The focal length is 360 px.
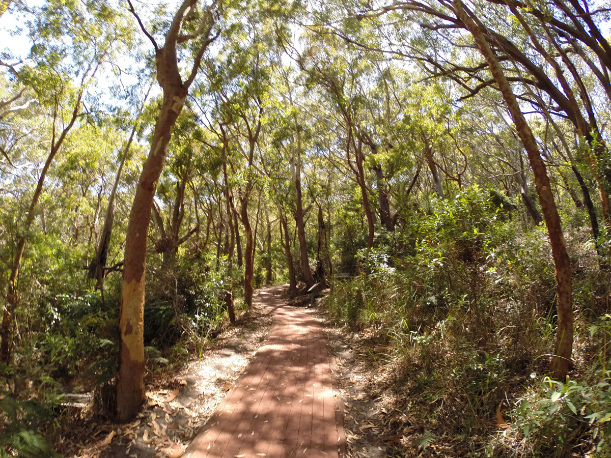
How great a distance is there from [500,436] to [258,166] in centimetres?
1586

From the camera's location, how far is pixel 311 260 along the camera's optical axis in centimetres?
2344

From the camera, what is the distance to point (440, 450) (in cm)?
331

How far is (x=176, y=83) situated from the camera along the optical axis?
4848 millimetres

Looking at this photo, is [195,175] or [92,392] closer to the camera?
[92,392]

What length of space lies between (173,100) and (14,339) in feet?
14.8

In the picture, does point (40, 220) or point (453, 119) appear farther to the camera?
point (40, 220)

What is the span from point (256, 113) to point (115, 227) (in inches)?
640

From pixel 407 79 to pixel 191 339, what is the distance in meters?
14.2

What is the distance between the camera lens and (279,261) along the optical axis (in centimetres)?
3041

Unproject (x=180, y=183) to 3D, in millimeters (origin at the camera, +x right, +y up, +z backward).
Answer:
(-5212, 1900, -14891)

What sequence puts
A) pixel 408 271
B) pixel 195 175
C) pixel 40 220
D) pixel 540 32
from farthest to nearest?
pixel 40 220, pixel 195 175, pixel 540 32, pixel 408 271

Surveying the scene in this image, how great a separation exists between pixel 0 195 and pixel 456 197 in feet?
49.0

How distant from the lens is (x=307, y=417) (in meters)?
4.18

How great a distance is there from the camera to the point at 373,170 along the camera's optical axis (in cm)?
1611

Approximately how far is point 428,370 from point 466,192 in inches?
141

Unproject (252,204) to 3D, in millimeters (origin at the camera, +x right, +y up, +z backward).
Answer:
(-3318, 1508, -22266)

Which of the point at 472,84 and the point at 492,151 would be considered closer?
the point at 472,84

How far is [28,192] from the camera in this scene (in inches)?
668

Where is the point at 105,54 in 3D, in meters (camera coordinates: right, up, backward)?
(-6.14, 5.34, -10.94)

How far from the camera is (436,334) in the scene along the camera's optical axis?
512 cm

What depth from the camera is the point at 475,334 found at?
4500 mm

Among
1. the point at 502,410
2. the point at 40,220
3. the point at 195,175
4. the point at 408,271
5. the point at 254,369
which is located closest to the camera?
the point at 502,410
